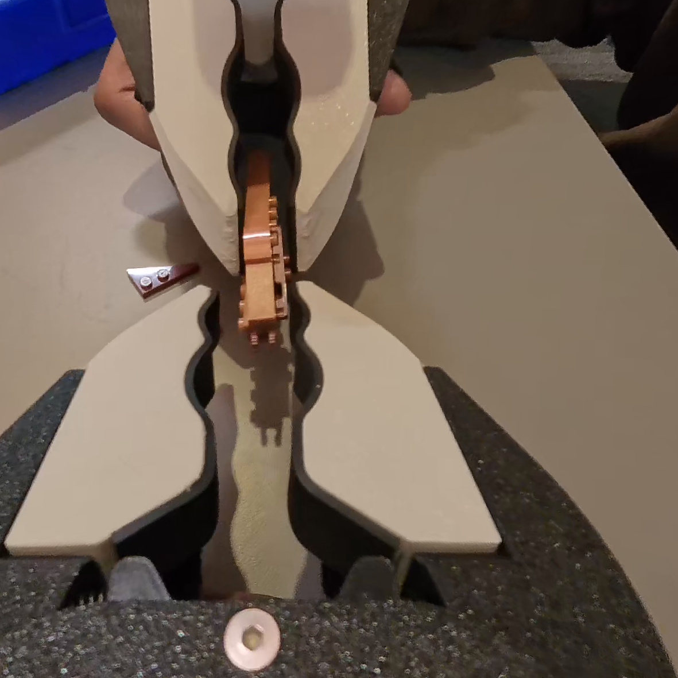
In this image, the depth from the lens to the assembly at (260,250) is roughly 13.4 cm.
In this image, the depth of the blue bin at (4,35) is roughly 20.0 cm.
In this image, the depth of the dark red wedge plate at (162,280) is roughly 18.9 cm.
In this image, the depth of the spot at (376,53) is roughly 14.1 cm.
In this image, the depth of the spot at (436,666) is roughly 5.1 cm.
